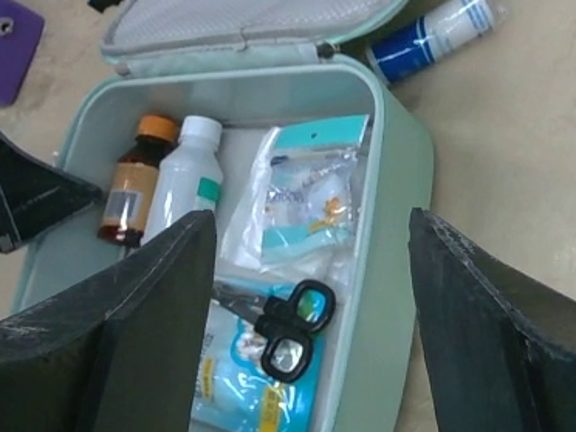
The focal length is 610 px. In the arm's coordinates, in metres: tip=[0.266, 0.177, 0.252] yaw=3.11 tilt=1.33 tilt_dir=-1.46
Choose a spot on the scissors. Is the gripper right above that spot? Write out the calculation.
Scissors: at (293, 319)
Where the gripper would land: (518, 334)
Gap right in the picture ~ -0.118 m
Gap up in the picture ~ 0.011 m
Picture right, in the arm's axes = (cos(yaw), sin(yaw)) = (cos(3.11), sin(3.11)) = (-1.000, 0.032)
Picture up, in the arm's axes = (-sin(yaw), cos(yaw)) = (-0.032, -1.000)
Move = gap right * picture right + gap up * picture up = -0.118 * (-1.000, 0.032) + 0.011 * (-0.032, -1.000) = (0.118, -0.015) m
Target = tip + move = (0.266, 0.177) + (0.118, -0.015) = (0.384, 0.162) m
Length of the move = sqrt(0.118**2 + (-0.015)**2) = 0.119 m
Lined up (within 0.02 m)? 0.119 >= 0.02, so no
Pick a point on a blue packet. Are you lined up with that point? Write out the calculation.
Blue packet: at (237, 400)
Where the gripper would land: (518, 334)
Gap right in the picture ~ -0.159 m
Gap up in the picture ~ -0.032 m
Picture right, in the arm's axes = (cos(yaw), sin(yaw)) = (cos(3.11), sin(3.11)) = (-1.000, 0.032)
Picture up, in the arm's axes = (-sin(yaw), cos(yaw)) = (-0.032, -1.000)
Move = gap right * picture right + gap up * picture up = -0.159 * (-1.000, 0.032) + (-0.032) * (-0.032, -1.000) = (0.160, 0.027) m
Target = tip + move = (0.266, 0.177) + (0.160, 0.027) = (0.426, 0.204) m
Length of the move = sqrt(0.160**2 + 0.027**2) = 0.162 m
Lined up (within 0.02 m)? 0.162 >= 0.02, so no
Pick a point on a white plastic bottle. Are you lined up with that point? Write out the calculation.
White plastic bottle: at (189, 180)
Where the gripper would land: (518, 334)
Gap right in the picture ~ -0.195 m
Gap up in the picture ~ 0.108 m
Picture right, in the arm's axes = (cos(yaw), sin(yaw)) = (cos(3.11), sin(3.11)) = (-1.000, 0.032)
Picture up, in the arm's axes = (-sin(yaw), cos(yaw)) = (-0.032, -1.000)
Move = gap right * picture right + gap up * picture up = -0.195 * (-1.000, 0.032) + 0.108 * (-0.032, -1.000) = (0.192, -0.114) m
Target = tip + move = (0.266, 0.177) + (0.192, -0.114) = (0.458, 0.063) m
Length of the move = sqrt(0.192**2 + (-0.114)**2) = 0.223 m
Lined up (within 0.02 m)? 0.223 >= 0.02, so no
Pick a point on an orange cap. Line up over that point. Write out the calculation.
Orange cap: at (158, 126)
Where the gripper would land: (518, 334)
Gap right in the picture ~ -0.231 m
Gap up in the picture ~ 0.159 m
Picture right, in the arm's axes = (cos(yaw), sin(yaw)) = (cos(3.11), sin(3.11)) = (-1.000, 0.032)
Picture up, in the arm's axes = (-sin(yaw), cos(yaw)) = (-0.032, -1.000)
Move = gap right * picture right + gap up * picture up = -0.231 * (-1.000, 0.032) + 0.159 * (-0.032, -1.000) = (0.226, -0.166) m
Target = tip + move = (0.266, 0.177) + (0.226, -0.166) = (0.492, 0.011) m
Length of the move = sqrt(0.226**2 + (-0.166)**2) = 0.280 m
Lined up before the move (within 0.02 m)? 0.280 >= 0.02, so no
